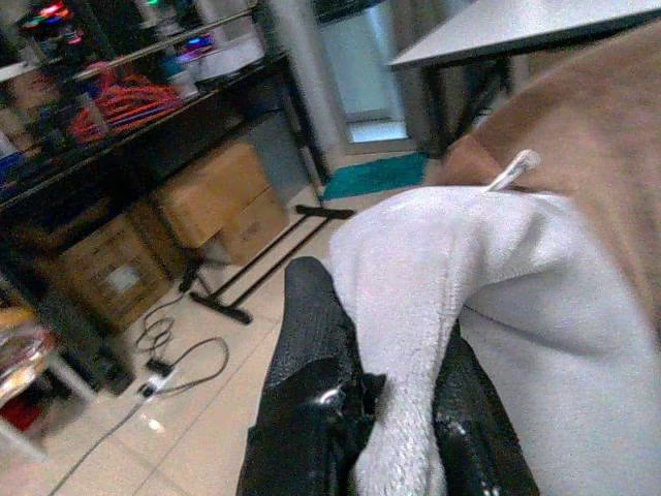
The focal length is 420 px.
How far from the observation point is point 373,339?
0.06 metres

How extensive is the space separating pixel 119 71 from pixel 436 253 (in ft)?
4.44

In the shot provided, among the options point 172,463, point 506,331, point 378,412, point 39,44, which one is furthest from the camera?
point 39,44

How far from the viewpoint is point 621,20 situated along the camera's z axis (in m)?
0.59

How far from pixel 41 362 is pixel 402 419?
1.40 m

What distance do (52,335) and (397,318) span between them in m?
1.41

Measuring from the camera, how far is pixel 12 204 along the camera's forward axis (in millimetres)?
1055

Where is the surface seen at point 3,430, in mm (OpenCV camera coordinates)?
(-887, 499, 1127)

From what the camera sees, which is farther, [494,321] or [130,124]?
[130,124]

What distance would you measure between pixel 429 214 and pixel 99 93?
4.367ft

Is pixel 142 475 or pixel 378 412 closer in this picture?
pixel 378 412

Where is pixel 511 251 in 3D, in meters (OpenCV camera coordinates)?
(0.036, 0.001, 0.083)

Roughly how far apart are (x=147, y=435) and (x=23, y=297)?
1.649 ft

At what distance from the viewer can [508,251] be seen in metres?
0.08

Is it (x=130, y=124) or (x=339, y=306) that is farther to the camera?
(x=130, y=124)

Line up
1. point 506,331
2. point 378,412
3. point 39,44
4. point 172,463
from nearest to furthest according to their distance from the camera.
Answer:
1. point 378,412
2. point 506,331
3. point 172,463
4. point 39,44

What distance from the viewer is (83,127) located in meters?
1.20

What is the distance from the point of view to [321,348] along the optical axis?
0.208 ft

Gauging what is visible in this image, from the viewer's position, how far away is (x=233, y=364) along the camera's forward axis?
1267mm

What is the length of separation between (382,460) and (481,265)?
3.8cm

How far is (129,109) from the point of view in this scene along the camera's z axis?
1197 millimetres

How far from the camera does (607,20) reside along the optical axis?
0.60m

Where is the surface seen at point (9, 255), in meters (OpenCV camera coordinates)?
(-0.837, 0.027, 1.078)
